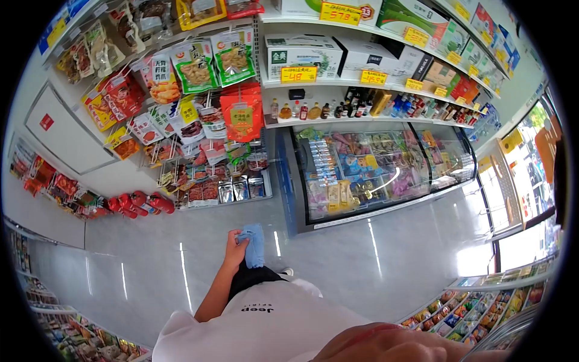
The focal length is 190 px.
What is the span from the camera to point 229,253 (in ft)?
1.655

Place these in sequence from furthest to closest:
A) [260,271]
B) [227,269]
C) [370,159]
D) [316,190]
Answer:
1. [370,159]
2. [316,190]
3. [260,271]
4. [227,269]

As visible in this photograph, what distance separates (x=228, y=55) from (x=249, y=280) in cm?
77.8

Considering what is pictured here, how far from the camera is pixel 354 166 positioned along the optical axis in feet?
3.738

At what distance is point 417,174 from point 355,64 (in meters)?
1.081

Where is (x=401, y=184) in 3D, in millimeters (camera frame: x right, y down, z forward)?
(862, 8, 1167)

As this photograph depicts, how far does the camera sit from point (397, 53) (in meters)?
0.560

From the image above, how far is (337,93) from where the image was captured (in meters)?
0.960

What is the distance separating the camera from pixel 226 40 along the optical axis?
42.4cm

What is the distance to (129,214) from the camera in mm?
1337

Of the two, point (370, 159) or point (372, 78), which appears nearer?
point (372, 78)

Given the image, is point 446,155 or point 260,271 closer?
point 260,271

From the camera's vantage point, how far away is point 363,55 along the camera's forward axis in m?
0.559

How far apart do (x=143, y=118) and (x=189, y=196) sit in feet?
2.971

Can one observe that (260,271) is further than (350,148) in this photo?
No

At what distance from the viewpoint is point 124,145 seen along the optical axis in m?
0.729

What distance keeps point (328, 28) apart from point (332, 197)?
954 mm

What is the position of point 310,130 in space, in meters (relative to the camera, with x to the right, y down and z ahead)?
(0.173, -0.356, 1.214)

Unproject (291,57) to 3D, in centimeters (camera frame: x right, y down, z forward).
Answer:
(2.5, -44.8, 55.2)

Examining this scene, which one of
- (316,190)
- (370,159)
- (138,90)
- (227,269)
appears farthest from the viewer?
(370,159)

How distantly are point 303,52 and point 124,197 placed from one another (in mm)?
1710

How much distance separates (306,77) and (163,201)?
1.464m

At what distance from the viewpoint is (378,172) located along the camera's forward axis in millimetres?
1162
